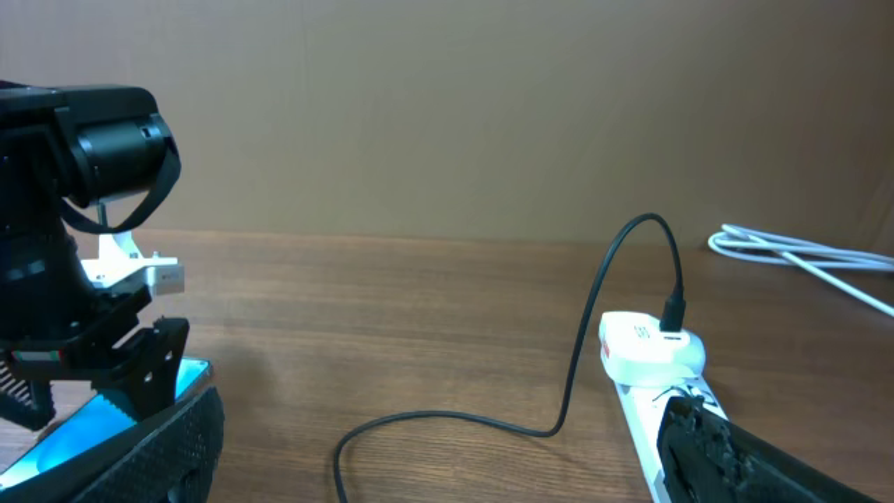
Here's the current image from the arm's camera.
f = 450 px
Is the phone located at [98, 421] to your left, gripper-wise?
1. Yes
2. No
1. Yes

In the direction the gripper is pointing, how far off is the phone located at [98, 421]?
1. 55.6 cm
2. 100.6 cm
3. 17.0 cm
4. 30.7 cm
3. 17.0 cm

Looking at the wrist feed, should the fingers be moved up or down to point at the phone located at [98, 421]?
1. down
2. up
1. down

